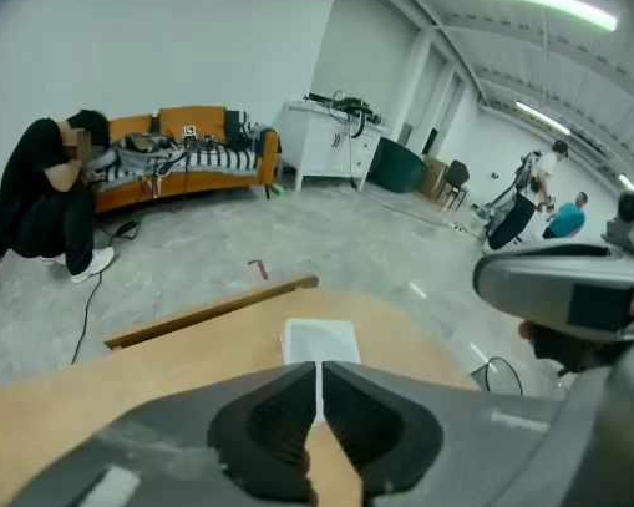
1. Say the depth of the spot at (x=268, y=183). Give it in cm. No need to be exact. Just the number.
137
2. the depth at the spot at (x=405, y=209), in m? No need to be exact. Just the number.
2.12
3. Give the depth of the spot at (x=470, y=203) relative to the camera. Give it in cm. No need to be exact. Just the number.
391
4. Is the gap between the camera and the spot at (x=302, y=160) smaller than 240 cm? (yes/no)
yes
